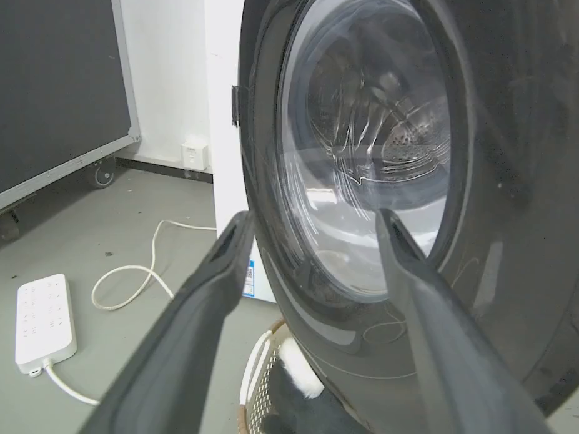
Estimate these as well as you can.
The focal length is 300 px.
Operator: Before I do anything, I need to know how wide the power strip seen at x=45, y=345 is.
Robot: The real-world width of the power strip seen at x=45, y=345 is close to 0.105 meters.
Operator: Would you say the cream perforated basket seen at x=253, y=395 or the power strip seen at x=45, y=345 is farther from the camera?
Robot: Between the cream perforated basket seen at x=253, y=395 and the power strip seen at x=45, y=345, the one lying at greater depth is the power strip.
